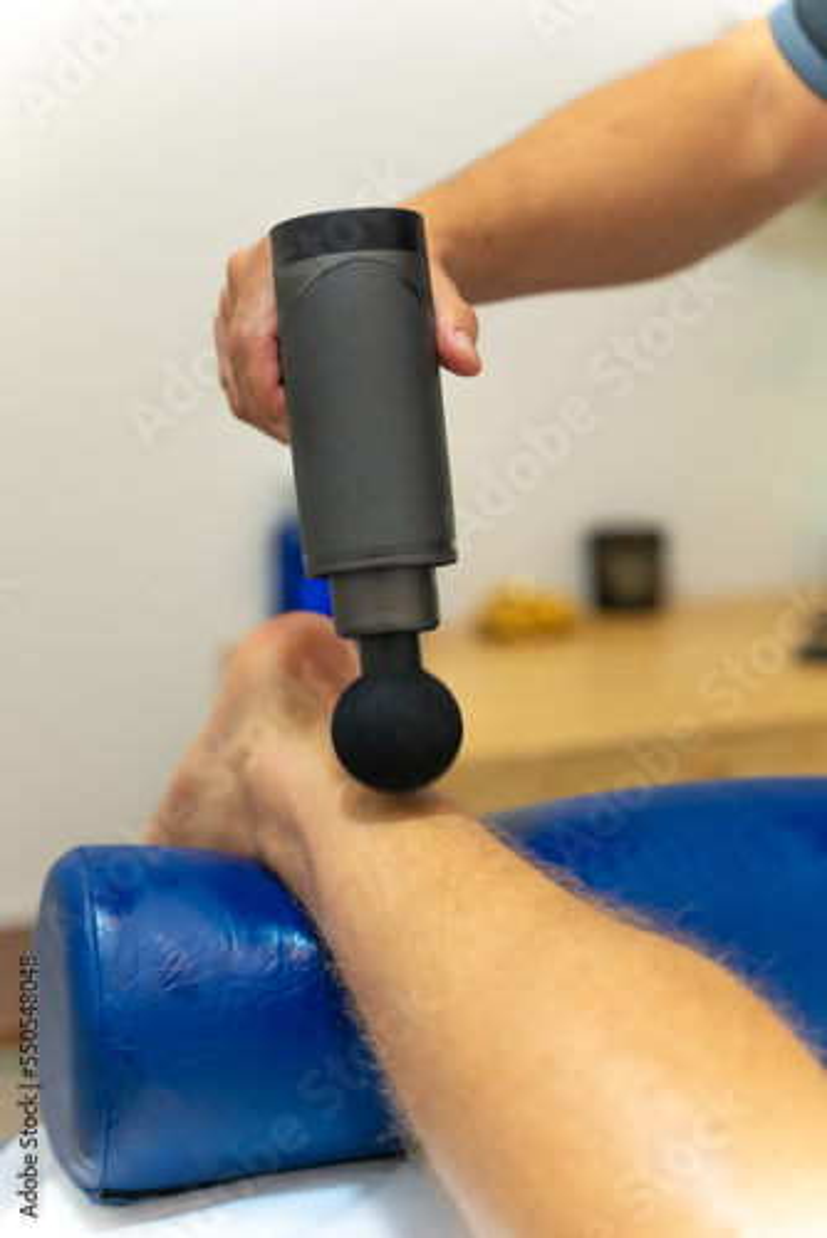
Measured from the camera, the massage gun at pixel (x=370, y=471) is 0.753 m away.
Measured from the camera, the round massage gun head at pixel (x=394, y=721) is 0.768 m away.
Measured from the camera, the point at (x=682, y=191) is 1.073 m away.
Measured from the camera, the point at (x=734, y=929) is 0.883 m away.
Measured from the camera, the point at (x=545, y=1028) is 0.691 m away.
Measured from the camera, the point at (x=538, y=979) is 0.706 m away.
